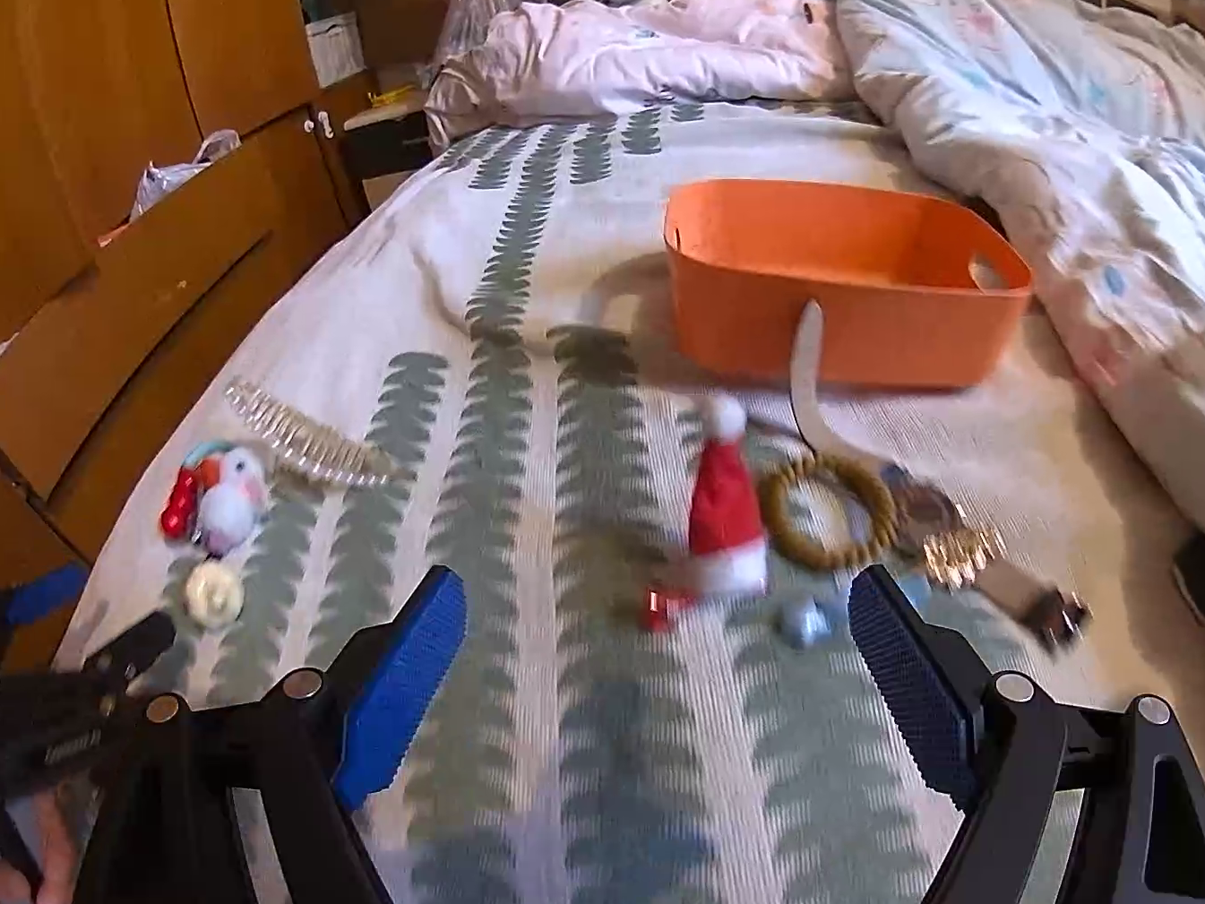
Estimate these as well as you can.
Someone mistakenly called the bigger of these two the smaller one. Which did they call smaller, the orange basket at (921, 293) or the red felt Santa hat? The orange basket
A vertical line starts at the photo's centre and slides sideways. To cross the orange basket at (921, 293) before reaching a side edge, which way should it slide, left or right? Right
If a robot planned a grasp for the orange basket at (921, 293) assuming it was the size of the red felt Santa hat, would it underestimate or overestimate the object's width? Underestimate
